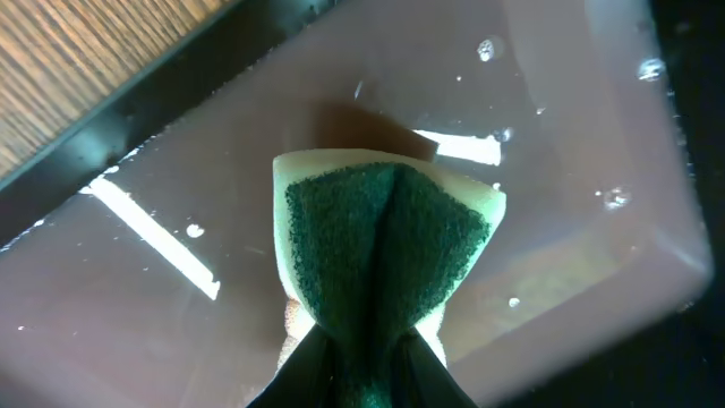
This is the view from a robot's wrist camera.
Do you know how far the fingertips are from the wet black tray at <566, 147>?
~8.8cm

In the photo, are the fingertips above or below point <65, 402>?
above

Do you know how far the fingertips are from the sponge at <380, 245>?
~2.7cm

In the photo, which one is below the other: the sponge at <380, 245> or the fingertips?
the fingertips

